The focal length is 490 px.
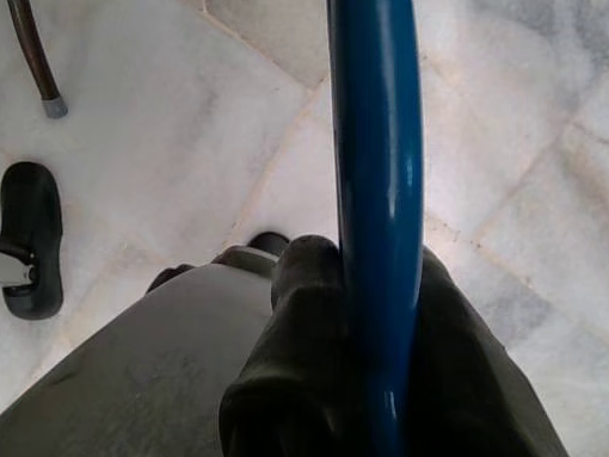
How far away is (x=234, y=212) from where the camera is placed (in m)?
0.563

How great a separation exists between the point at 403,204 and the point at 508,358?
0.086ft

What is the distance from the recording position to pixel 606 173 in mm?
598

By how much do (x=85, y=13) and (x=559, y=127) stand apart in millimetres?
573

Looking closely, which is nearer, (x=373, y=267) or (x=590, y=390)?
(x=373, y=267)

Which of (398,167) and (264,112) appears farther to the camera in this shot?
(264,112)

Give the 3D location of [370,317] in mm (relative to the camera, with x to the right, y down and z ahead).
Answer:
(8, 11, 61)

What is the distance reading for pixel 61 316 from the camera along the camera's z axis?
564mm

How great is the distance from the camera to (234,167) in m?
0.559

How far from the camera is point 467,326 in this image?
68 mm

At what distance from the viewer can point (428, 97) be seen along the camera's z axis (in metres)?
0.571

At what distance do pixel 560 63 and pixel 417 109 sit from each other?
61.9cm

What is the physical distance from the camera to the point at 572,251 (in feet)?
1.975

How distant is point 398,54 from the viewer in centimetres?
6.3

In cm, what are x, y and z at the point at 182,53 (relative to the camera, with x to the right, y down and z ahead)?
(-14.2, -20.4, 54.5)

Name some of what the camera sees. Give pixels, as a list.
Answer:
- blue hanger (375, 183)

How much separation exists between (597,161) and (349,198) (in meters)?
0.641
